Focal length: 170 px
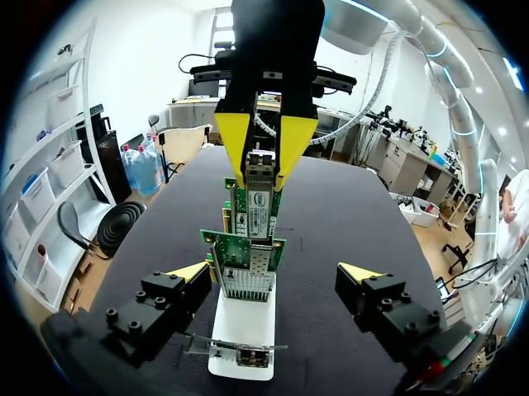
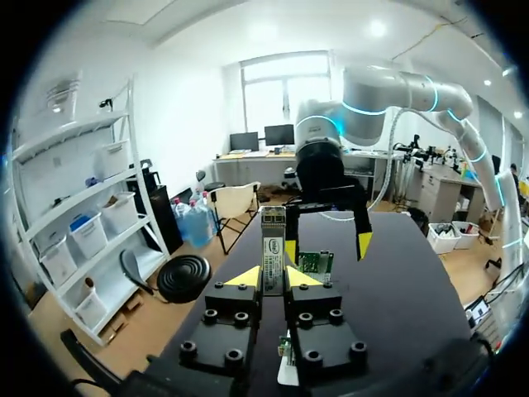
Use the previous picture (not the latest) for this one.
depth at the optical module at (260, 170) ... 109 millimetres
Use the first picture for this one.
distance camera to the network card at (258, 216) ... 121 millimetres
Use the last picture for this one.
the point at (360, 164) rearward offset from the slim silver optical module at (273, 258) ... 2447 millimetres
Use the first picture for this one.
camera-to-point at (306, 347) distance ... 167 millimetres
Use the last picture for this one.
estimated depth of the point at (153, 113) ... 1549 millimetres
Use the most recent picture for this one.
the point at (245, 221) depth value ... 2243 millimetres
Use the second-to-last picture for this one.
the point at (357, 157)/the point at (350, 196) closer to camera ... The point at (350, 196)
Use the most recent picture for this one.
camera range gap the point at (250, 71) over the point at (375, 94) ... 2424 millimetres
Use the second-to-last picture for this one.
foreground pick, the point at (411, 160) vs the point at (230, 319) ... The point at (230, 319)
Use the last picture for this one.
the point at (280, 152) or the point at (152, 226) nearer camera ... The point at (152, 226)
